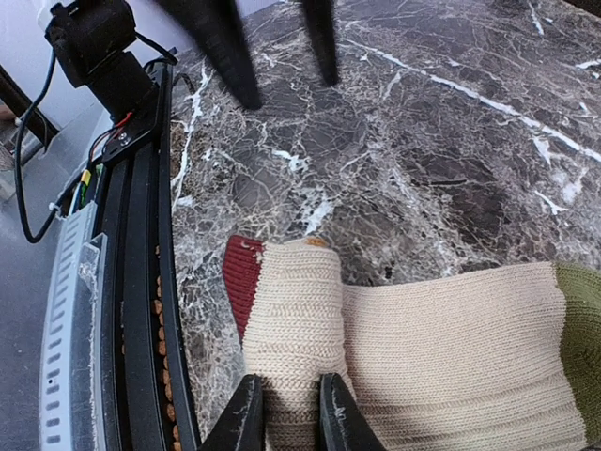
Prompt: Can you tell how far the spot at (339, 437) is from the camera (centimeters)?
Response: 6.0 cm

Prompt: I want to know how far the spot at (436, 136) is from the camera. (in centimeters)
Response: 15.5 cm

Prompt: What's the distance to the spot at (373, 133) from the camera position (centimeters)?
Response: 17.2 cm

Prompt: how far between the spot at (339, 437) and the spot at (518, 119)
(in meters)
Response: 0.175 m

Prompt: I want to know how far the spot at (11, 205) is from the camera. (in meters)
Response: 0.374 m

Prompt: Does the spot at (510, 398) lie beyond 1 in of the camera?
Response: Yes

